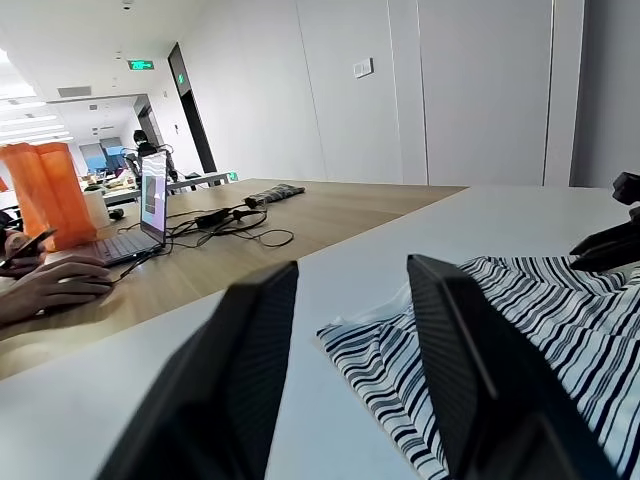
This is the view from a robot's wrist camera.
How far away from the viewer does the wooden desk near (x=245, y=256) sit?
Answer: 24.9 inches.
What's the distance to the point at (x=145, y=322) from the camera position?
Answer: 16.5 inches.
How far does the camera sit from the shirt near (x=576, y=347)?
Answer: 9.8 inches.
